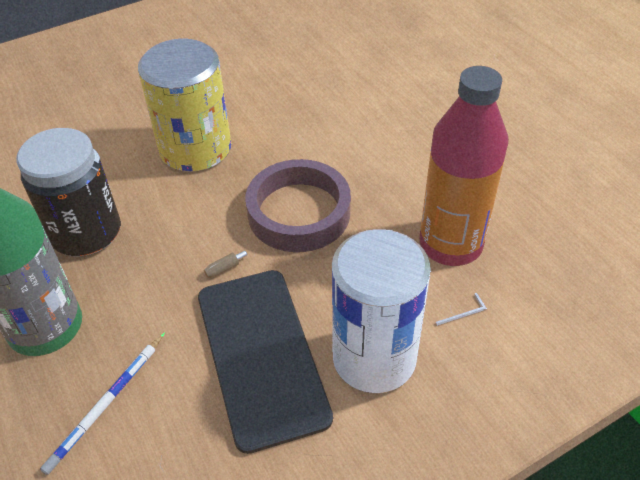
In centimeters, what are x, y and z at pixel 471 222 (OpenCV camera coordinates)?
(12.4, -1.4, 59.0)

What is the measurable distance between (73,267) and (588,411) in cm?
44.5

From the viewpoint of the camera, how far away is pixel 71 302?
0.577 metres

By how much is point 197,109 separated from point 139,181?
0.342 feet

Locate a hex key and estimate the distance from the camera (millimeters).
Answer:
[466,313], 595 millimeters

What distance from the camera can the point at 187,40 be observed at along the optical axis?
67.4 cm

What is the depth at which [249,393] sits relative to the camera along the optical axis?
545 millimetres

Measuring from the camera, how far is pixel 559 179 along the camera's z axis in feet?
2.296

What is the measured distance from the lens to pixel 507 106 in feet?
2.540

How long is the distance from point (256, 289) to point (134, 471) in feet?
0.573

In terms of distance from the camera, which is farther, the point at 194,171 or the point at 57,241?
the point at 194,171

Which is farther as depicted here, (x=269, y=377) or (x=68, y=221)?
(x=68, y=221)

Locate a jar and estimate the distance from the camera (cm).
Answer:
(69, 191), 58.4 cm

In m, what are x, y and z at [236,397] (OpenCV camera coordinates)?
(-0.063, 0.119, 0.543)

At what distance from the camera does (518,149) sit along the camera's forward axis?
0.729 m

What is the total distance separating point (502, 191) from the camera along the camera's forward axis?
0.691m

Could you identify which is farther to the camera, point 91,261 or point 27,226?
point 91,261

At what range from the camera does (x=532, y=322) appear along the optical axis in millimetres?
592

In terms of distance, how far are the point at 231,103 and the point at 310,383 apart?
363 mm
